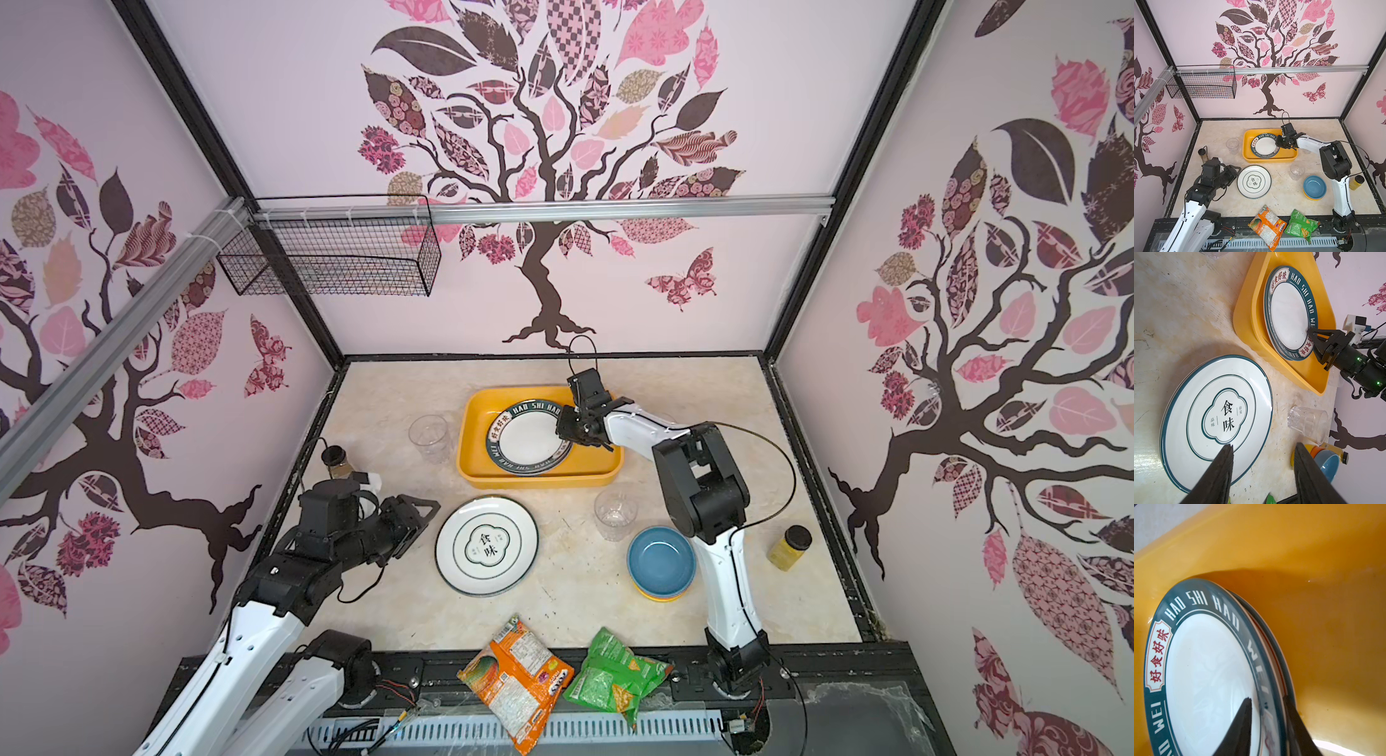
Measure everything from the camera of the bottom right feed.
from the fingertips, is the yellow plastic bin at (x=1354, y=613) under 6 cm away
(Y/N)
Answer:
N
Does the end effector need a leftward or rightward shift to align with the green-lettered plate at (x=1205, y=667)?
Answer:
left
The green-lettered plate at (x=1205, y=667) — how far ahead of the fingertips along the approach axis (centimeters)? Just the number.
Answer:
4.6
